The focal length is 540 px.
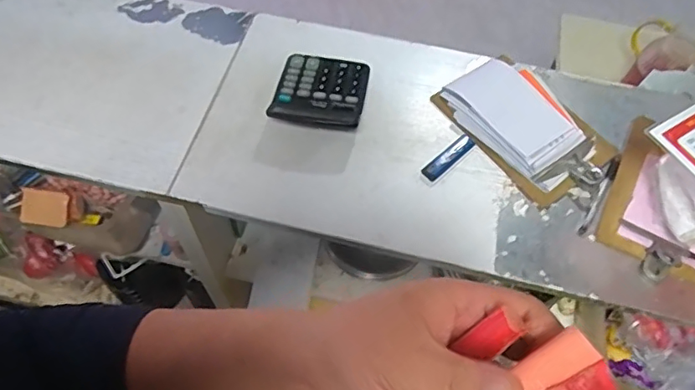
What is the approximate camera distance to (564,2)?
2.445 metres

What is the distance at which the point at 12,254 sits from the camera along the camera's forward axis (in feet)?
4.123

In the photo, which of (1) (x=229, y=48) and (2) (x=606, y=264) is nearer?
(2) (x=606, y=264)

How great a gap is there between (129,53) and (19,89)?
15.0cm

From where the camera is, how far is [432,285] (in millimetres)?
281

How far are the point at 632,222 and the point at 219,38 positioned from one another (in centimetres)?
61.3

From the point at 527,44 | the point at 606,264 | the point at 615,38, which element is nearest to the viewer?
the point at 606,264

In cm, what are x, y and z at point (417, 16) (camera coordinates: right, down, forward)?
(33.9, -86.7, 260.6)

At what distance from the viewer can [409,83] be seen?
0.752 m

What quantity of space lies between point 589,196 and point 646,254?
0.308ft

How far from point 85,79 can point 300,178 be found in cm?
33.5

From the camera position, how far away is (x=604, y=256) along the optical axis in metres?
0.633

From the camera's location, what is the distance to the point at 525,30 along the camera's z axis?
2.453 metres

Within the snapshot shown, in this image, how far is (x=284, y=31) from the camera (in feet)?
2.572

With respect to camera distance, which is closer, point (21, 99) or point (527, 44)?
point (21, 99)

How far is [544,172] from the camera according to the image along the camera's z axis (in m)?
0.672

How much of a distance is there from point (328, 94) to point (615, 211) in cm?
38.8

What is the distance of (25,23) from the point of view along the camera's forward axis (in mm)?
772

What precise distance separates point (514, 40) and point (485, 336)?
2.434 meters

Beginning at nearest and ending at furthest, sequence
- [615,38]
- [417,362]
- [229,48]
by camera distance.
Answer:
[417,362] → [229,48] → [615,38]

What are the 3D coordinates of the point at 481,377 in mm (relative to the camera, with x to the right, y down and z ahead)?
(55, 75, 221)

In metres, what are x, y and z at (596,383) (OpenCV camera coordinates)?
(0.108, 0.082, 0.233)

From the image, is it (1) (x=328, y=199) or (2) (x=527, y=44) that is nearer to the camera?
(1) (x=328, y=199)
